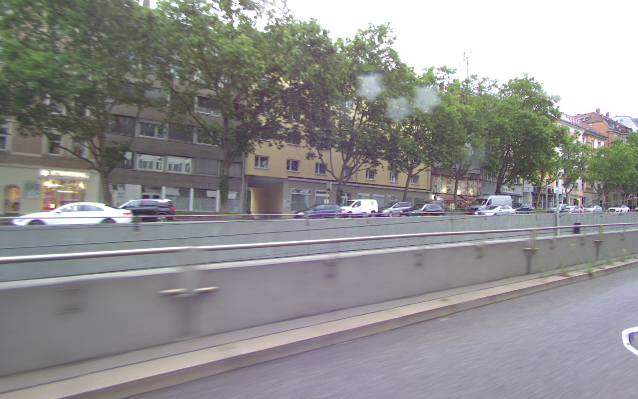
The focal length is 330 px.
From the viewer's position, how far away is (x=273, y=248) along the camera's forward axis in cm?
1360

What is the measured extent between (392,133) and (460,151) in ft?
33.1

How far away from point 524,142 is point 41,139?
180 feet

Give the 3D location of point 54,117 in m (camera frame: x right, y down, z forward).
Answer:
(-19.11, -5.78, 23.44)

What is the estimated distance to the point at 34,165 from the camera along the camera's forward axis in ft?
87.8

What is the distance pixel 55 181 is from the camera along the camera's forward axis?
32475mm

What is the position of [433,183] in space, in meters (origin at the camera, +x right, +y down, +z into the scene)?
(16.89, -2.63, 49.27)

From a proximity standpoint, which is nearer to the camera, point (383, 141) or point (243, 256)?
point (243, 256)

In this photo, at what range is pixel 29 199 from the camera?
2659 centimetres

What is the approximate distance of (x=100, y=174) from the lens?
976 inches

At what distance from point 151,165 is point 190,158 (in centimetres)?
362

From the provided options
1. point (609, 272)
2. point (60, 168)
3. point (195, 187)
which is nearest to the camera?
point (609, 272)

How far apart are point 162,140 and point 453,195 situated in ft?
119

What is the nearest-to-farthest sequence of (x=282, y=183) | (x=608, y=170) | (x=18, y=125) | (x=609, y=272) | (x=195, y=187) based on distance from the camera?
1. (x=609, y=272)
2. (x=18, y=125)
3. (x=195, y=187)
4. (x=282, y=183)
5. (x=608, y=170)

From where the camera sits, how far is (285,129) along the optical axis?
3064 cm

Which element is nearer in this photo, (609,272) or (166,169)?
(609,272)

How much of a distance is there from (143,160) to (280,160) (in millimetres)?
13754

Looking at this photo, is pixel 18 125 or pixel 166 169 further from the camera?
pixel 166 169

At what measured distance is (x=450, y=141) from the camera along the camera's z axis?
3769cm

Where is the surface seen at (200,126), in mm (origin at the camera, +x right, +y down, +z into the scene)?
(-10384, -6237, 28131)

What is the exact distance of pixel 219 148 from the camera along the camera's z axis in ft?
112

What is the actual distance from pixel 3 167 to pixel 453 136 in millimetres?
41675

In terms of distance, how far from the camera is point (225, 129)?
2815cm
